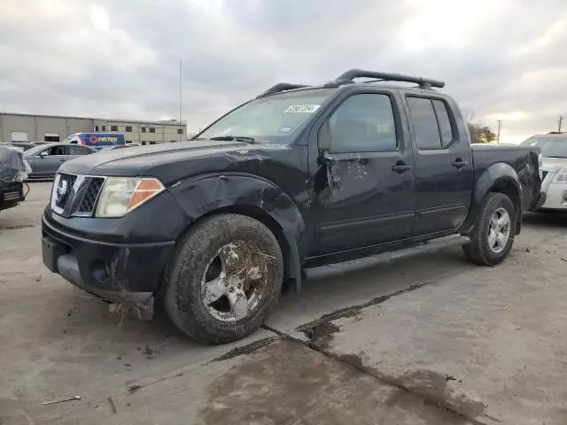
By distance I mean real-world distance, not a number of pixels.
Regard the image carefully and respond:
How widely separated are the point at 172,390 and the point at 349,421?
1.02 m

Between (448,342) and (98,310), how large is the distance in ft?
8.95

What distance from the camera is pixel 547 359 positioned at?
3.27 meters

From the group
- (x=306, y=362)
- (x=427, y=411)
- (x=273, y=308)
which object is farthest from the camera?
(x=273, y=308)

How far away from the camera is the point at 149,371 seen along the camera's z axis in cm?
308

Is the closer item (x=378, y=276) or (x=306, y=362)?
(x=306, y=362)

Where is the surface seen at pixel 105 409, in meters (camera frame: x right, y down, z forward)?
(-0.94, 1.05, 2.63)

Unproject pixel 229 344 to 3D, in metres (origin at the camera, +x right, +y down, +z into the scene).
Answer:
(-0.38, 0.92, 3.43)

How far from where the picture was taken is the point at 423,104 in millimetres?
4934

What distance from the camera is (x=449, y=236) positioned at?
5.38 metres

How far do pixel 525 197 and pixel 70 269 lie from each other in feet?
17.3

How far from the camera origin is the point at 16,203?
302 inches

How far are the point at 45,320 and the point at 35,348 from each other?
53cm

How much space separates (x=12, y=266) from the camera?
17.5ft

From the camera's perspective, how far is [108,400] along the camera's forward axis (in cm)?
272

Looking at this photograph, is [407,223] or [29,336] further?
[407,223]

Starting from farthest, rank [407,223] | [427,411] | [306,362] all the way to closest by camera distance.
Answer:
[407,223] > [306,362] > [427,411]

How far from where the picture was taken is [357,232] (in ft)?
13.6

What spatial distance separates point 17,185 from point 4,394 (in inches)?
220

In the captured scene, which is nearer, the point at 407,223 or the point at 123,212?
the point at 123,212

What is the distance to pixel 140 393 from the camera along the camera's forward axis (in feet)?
9.19

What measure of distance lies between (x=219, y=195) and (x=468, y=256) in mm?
3595

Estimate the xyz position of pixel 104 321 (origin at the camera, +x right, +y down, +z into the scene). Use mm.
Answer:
(-1373, 842, 3812)
